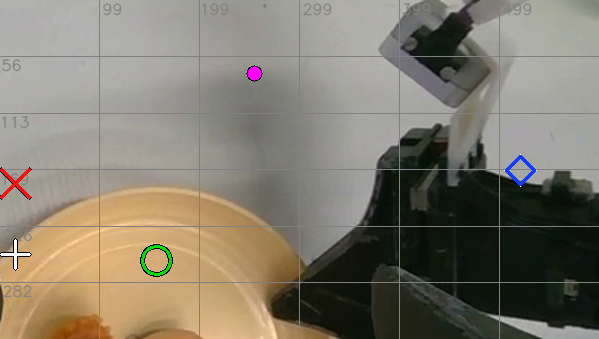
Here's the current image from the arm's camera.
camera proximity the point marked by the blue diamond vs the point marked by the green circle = the point marked by the green circle
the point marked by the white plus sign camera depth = 29.8 cm
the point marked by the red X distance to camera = 31.7 cm
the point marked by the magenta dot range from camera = 39.8 cm
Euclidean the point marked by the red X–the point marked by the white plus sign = 4.0 cm
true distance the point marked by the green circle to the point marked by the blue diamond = 28.5 cm
